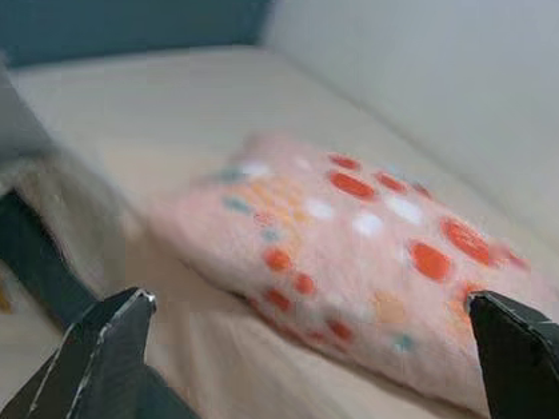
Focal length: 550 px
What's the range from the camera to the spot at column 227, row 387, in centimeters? 76.7cm.
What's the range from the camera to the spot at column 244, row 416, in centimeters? 75.4cm.
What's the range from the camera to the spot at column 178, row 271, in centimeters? 77.6cm.
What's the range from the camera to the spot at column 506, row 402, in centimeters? 9.4cm.
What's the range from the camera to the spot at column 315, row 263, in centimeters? 68.6cm.
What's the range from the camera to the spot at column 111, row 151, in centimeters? 97.8cm.
